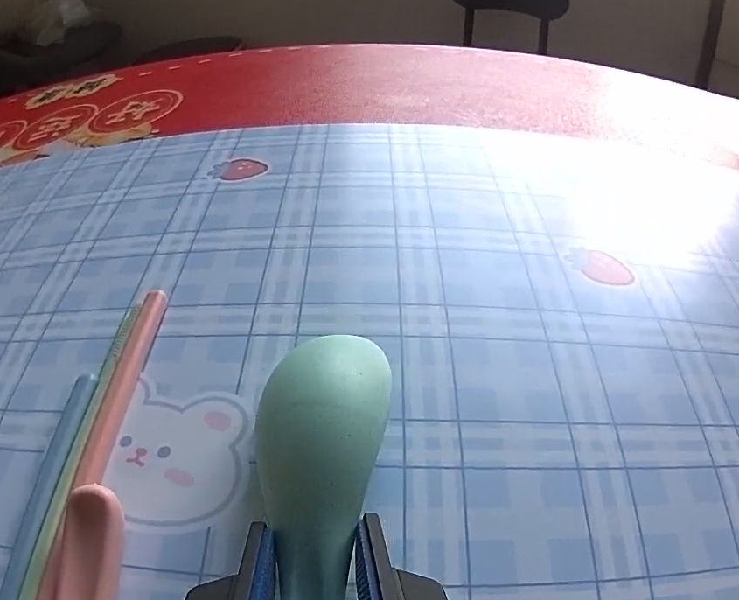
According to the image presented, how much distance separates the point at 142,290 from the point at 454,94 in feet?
0.850

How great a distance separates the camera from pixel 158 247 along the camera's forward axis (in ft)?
0.725

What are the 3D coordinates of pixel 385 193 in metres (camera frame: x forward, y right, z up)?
(0.249, 0.008, 0.050)

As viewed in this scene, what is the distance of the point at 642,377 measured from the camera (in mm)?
168

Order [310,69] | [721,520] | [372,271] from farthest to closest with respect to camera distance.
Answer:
[310,69]
[372,271]
[721,520]

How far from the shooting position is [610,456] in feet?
0.474

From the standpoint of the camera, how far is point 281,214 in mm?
237

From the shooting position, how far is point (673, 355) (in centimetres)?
17.7

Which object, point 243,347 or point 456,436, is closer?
point 456,436

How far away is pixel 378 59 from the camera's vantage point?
42.4cm

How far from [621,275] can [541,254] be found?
0.116 feet

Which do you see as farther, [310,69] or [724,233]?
[310,69]

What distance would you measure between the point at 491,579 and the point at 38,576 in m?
0.117

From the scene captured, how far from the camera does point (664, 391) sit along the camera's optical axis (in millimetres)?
164

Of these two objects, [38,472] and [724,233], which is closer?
[38,472]

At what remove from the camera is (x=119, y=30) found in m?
0.956

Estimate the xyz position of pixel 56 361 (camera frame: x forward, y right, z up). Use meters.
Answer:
(0.171, -0.112, -0.018)

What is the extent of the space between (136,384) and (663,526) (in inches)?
6.61

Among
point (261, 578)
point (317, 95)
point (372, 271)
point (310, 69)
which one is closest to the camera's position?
point (261, 578)

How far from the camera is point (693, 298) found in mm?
202

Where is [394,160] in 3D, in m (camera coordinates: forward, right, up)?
(0.276, 0.014, 0.073)

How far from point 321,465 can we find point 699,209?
260mm

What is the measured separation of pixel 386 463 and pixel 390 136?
21.0cm
